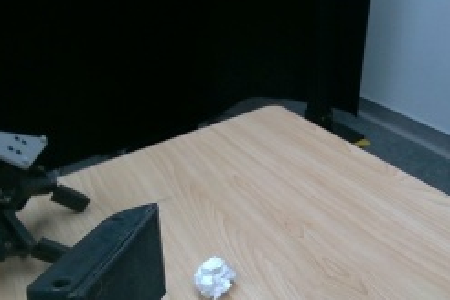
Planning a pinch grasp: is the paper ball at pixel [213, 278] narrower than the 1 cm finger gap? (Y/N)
N
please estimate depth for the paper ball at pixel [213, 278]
Depth: 37.0 cm.
